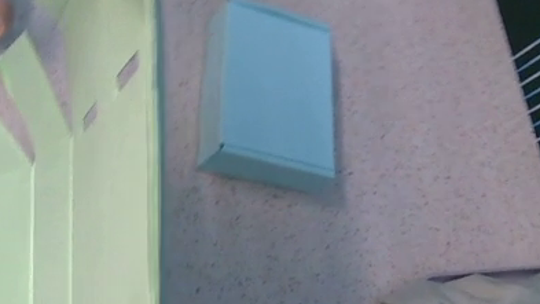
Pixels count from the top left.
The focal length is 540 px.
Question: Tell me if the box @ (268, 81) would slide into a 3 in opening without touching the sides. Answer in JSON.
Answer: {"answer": false}

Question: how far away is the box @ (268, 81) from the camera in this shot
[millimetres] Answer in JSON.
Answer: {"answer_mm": 449}

